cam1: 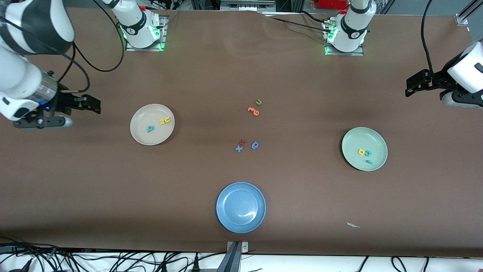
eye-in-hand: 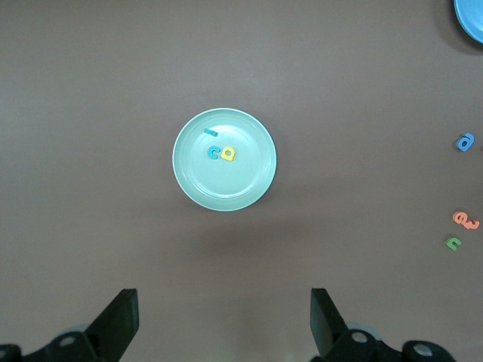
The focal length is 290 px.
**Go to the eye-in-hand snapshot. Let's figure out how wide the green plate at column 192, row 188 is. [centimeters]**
19.8 centimetres.

